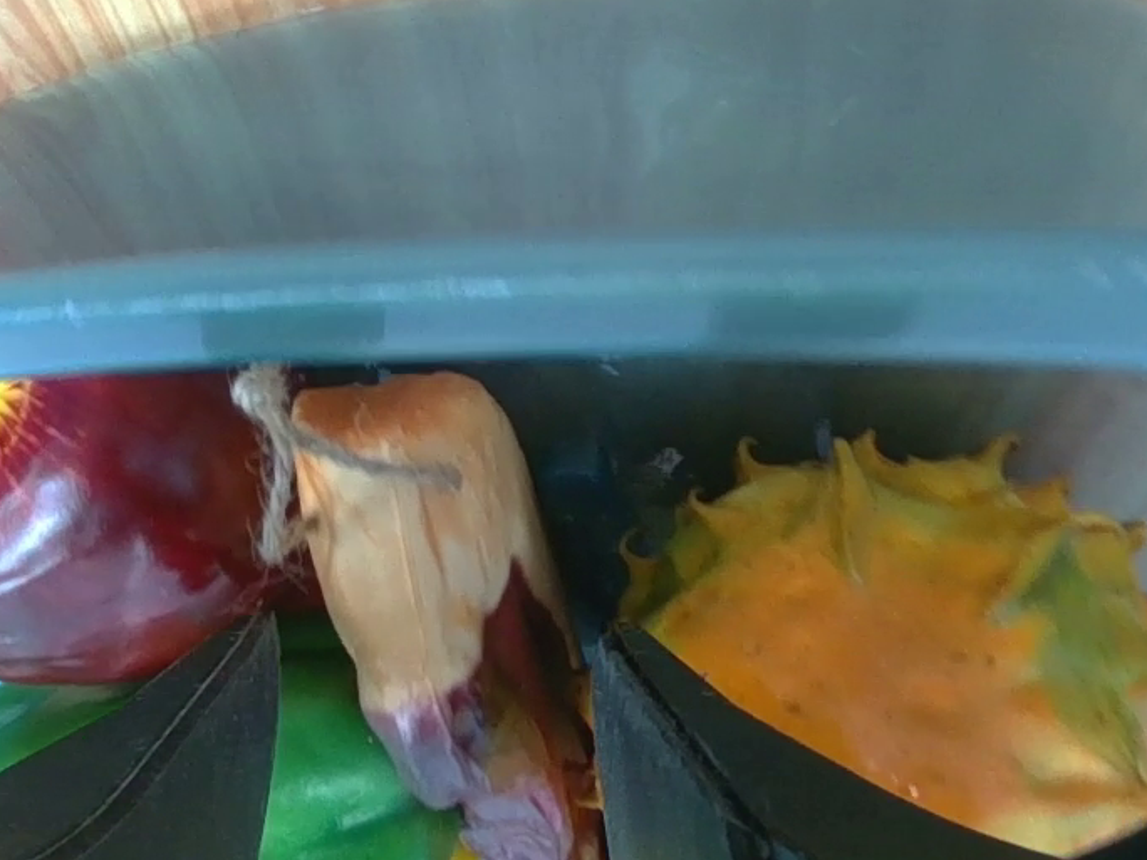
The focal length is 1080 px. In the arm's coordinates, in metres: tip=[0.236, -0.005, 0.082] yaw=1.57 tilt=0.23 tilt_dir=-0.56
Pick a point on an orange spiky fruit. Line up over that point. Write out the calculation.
Orange spiky fruit: at (908, 636)
Where the gripper would land: (426, 628)
Offset right in the picture ≈ 0.066 m
Offset up in the picture ≈ -0.002 m
Picture right, in the arm's axes = (cos(yaw), sin(yaw)) = (cos(1.57), sin(1.57)) = (0.001, 1.000)
Picture up, in the arm's axes = (-sin(yaw), cos(yaw)) = (-1.000, 0.001)
Move = offset right * picture right + offset up * picture up = 0.066 * (0.001, 1.000) + (-0.002) * (-1.000, 0.001) = (0.002, 0.066) m
Target = tip + move = (0.236, -0.005) + (0.002, 0.066) = (0.238, 0.061) m
Distance to move = sqrt(0.002^2 + 0.066^2) = 0.066 m
Already lined up (within 0.02 m)? 0.066 >= 0.02, so no
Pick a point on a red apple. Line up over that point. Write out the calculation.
Red apple: at (14, 520)
Where the gripper would land: (426, 628)
Offset right in the picture ≈ -0.053 m
Offset up in the picture ≈ 0.019 m
Picture right, in the arm's axes = (cos(yaw), sin(yaw)) = (cos(1.57), sin(1.57)) = (0.001, 1.000)
Picture up, in the arm's axes = (-sin(yaw), cos(yaw)) = (-1.000, 0.001)
Move = offset right * picture right + offset up * picture up = -0.053 * (0.001, 1.000) + 0.019 * (-1.000, 0.001) = (-0.019, -0.053) m
Target = tip + move = (0.236, -0.005) + (-0.019, -0.053) = (0.217, -0.058) m
Distance to move = sqrt((-0.019)^2 + (-0.053)^2) = 0.056 m
Already lined up (within 0.02 m)? 0.056 >= 0.02, so no
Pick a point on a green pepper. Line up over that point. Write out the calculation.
Green pepper: at (356, 835)
Where the gripper would land: (426, 628)
Offset right in the picture ≈ -0.009 m
Offset up in the picture ≈ -0.034 m
Picture right, in the arm's axes = (cos(yaw), sin(yaw)) = (cos(1.57), sin(1.57)) = (0.001, 1.000)
Picture up, in the arm's axes = (-sin(yaw), cos(yaw)) = (-1.000, 0.001)
Move = offset right * picture right + offset up * picture up = -0.009 * (0.001, 1.000) + (-0.034) * (-1.000, 0.001) = (0.034, -0.009) m
Target = tip + move = (0.236, -0.005) + (0.034, -0.009) = (0.270, -0.014) m
Distance to move = sqrt(0.034^2 + (-0.009)^2) = 0.035 m
Already lined up (within 0.02 m)? 0.035 >= 0.02, so no
